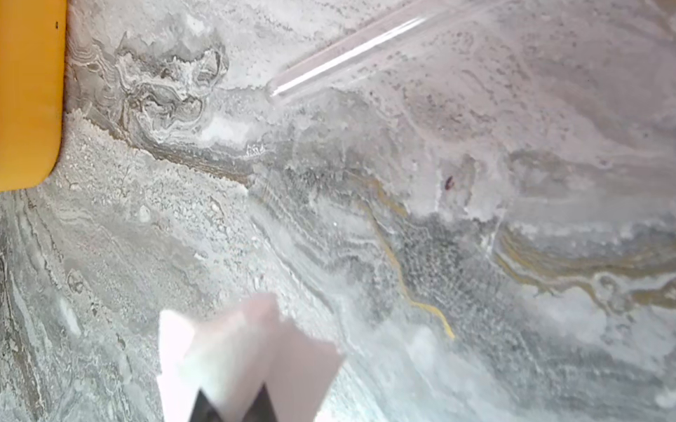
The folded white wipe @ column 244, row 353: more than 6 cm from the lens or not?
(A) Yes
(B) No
A
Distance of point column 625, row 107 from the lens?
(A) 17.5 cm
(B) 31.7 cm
A
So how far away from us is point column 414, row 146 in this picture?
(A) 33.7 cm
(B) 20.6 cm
B
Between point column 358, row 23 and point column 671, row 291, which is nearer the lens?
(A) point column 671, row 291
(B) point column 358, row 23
A
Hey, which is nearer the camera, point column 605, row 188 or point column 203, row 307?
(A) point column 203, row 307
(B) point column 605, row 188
B
